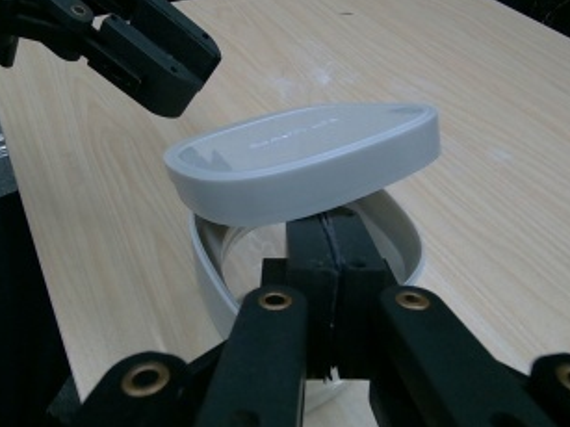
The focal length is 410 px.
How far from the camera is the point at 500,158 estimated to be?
0.330 meters

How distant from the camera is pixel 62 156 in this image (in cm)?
29.7

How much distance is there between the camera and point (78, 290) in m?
0.231

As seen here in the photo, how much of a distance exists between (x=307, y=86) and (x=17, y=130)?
244 millimetres

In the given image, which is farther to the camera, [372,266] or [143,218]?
[143,218]

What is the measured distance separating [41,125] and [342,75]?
26.8cm

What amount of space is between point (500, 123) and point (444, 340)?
1.177 ft

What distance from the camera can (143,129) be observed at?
32.2 centimetres

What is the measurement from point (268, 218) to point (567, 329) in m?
0.232

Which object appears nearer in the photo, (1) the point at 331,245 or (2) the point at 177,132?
(1) the point at 331,245

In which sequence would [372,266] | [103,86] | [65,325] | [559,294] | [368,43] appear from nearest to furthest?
[372,266] < [65,325] < [559,294] < [103,86] < [368,43]

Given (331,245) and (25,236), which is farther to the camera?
(25,236)

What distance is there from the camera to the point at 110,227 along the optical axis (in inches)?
10.24

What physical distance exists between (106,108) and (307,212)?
298 mm

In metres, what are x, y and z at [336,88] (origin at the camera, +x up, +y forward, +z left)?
(0.117, 0.377, -0.049)

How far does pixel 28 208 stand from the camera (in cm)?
26.5

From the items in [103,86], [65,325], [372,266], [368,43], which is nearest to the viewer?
[372,266]

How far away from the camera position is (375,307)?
0.239ft

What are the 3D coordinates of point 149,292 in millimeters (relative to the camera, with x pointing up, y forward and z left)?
(-46, 233, 78)

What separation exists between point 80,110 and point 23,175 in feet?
0.253

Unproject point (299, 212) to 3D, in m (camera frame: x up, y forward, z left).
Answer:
(0.000, 0.094, -0.003)

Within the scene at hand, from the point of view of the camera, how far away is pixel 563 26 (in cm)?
162.0

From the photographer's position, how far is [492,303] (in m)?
0.244
